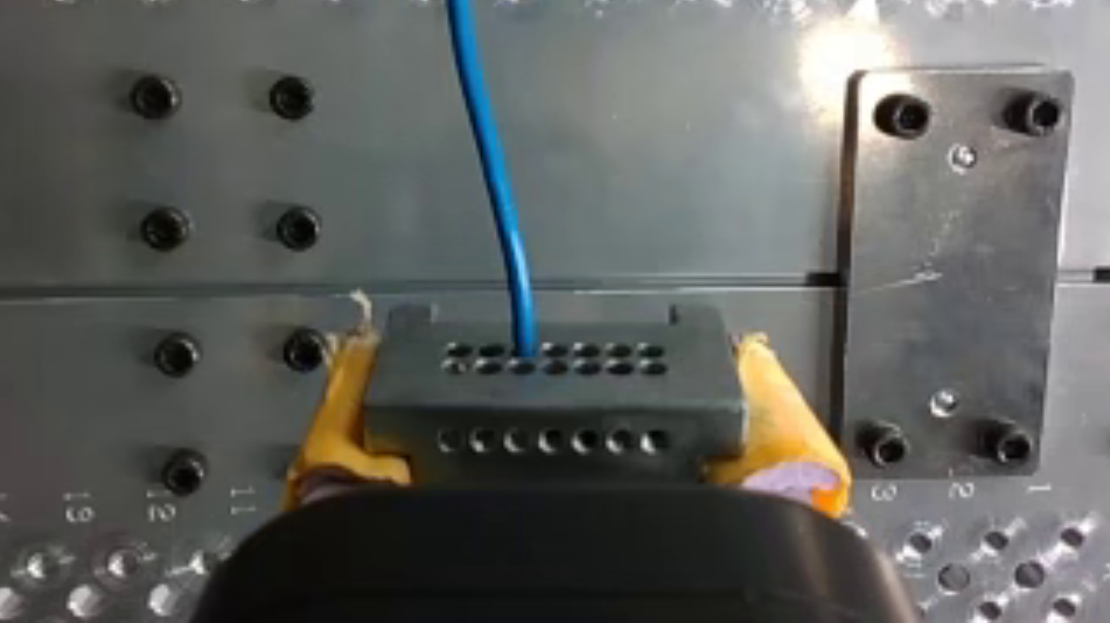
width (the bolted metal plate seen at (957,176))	5.0 centimeters
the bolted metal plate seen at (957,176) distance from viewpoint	24.7 centimeters
